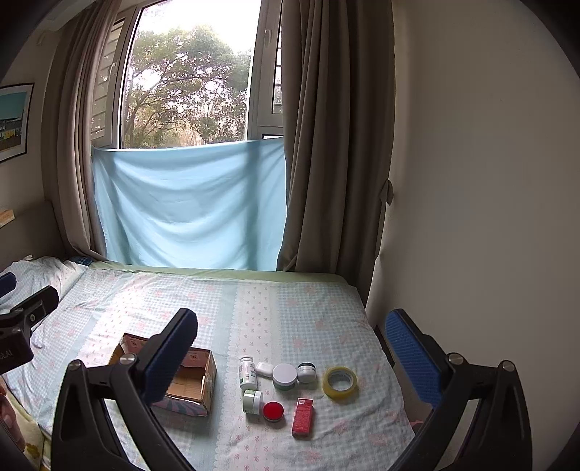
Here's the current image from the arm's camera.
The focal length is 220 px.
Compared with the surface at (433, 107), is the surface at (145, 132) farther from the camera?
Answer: yes
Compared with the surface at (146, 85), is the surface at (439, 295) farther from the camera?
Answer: no
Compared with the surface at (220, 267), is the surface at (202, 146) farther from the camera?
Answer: no
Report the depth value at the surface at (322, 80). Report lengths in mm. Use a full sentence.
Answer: The camera is separated from the surface at (322, 80) by 703 mm.
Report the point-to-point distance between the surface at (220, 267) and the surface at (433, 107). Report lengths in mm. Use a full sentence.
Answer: The surface at (220, 267) and the surface at (433, 107) sit about 1334 mm from each other.
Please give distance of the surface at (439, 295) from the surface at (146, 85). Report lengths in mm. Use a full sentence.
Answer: The Euclidean distance from the surface at (439, 295) to the surface at (146, 85) measures 1765 mm.
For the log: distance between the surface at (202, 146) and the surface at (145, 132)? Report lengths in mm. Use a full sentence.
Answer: The Euclidean distance from the surface at (202, 146) to the surface at (145, 132) measures 416 mm.
